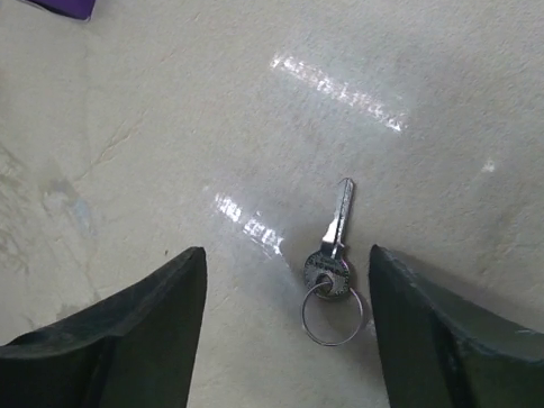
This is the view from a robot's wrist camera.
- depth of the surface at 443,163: 14.1 cm
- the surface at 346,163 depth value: 15.7 cm
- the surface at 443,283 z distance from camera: 14.2 cm
